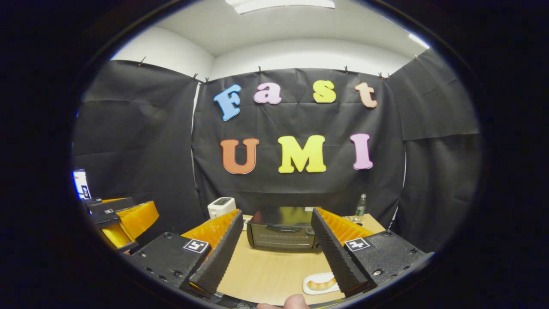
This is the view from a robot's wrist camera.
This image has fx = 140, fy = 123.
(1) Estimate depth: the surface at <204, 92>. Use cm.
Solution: 106.4 centimeters.
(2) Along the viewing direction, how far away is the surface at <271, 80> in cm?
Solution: 102.5 centimeters.
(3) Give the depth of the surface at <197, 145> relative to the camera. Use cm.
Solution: 105.0 centimeters.
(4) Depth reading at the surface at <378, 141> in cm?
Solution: 89.1 centimeters.
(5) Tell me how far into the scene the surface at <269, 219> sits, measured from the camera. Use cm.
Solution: 56.1 centimeters.
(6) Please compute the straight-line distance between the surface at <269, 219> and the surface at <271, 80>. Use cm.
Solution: 116.7 centimeters.
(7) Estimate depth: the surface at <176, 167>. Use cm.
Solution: 93.0 centimeters.
